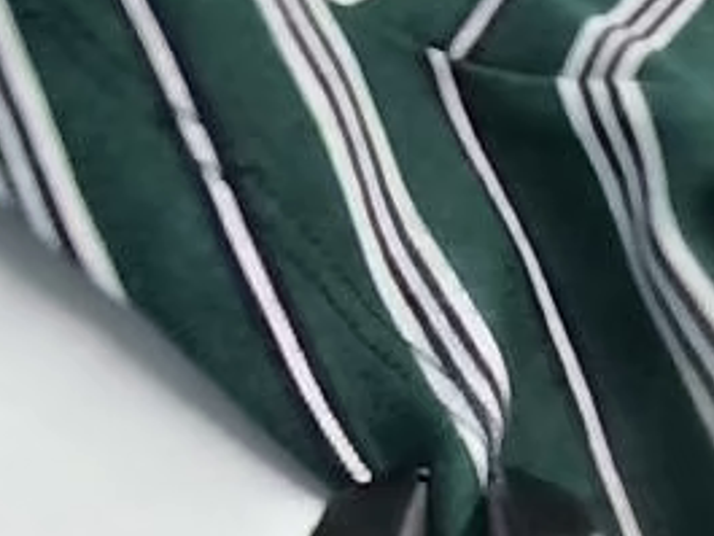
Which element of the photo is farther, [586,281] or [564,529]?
[586,281]

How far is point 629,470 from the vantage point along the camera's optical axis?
3.82 inches

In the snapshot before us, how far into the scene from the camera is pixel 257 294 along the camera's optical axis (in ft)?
0.329

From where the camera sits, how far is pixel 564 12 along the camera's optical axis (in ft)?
0.434

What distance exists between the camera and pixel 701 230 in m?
0.109

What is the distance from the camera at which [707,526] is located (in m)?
0.092

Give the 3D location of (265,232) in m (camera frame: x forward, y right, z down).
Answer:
(0.104, -0.011, -0.004)

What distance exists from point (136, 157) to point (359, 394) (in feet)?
0.133

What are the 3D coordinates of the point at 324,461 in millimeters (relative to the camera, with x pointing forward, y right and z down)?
(93, -4, 22)

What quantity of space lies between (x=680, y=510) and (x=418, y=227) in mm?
49

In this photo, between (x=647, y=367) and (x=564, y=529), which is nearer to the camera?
(x=564, y=529)

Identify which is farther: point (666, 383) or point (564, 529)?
point (666, 383)

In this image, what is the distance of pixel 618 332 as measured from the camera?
10.5 centimetres

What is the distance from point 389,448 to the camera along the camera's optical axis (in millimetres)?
92

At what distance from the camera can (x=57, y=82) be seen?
109 mm

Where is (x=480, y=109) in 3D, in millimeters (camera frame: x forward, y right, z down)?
(123, 18, -23)

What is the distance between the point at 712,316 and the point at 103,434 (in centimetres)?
7.7

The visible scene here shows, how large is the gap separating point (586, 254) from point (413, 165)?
0.088ft

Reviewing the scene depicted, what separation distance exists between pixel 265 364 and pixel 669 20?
0.089 m

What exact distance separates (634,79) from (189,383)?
0.077m

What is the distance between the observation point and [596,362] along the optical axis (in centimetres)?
10.4
